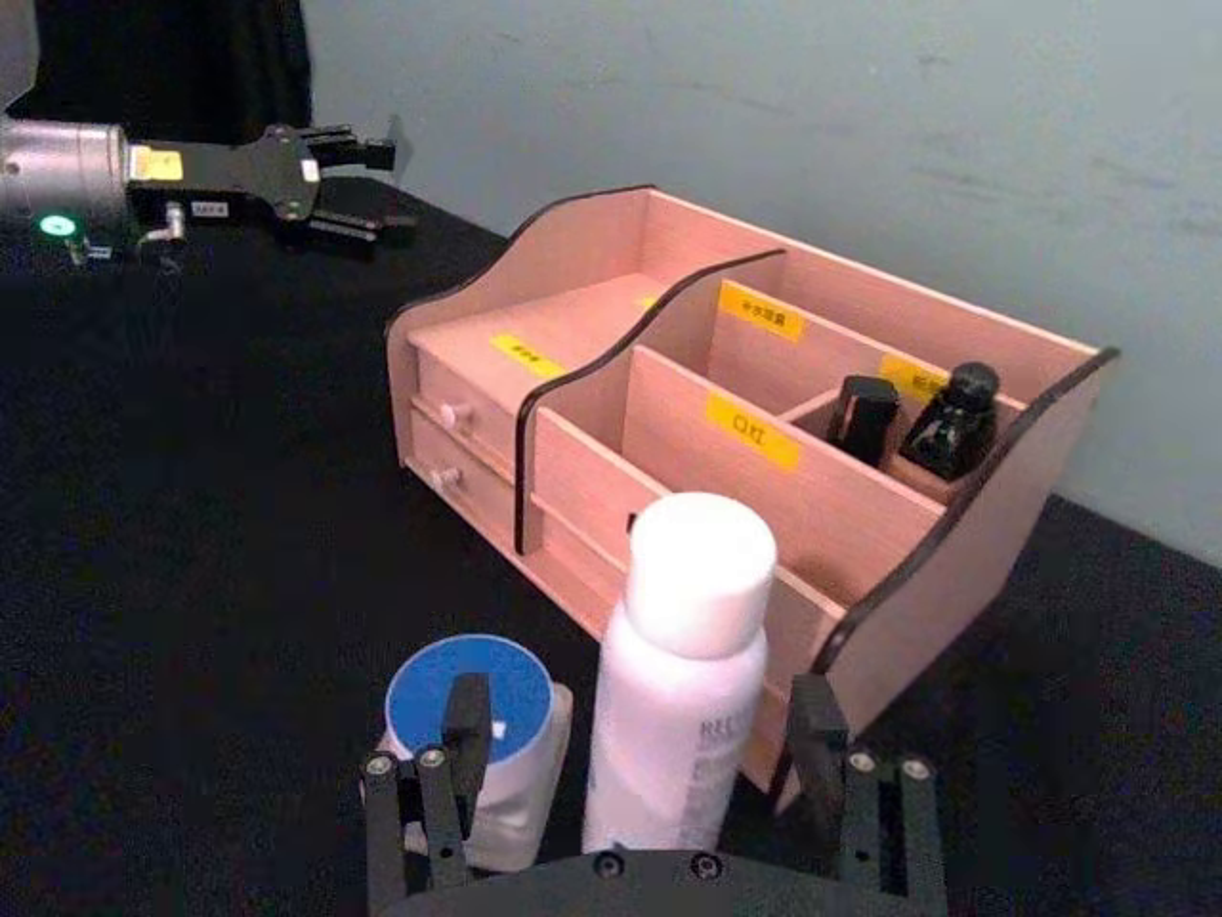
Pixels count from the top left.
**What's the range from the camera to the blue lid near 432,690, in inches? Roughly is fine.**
10 inches.

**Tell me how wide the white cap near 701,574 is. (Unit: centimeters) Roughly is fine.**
3 centimeters.

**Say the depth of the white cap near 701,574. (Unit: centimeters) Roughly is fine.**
17 centimeters.

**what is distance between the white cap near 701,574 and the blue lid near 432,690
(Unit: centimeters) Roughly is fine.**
12 centimeters.

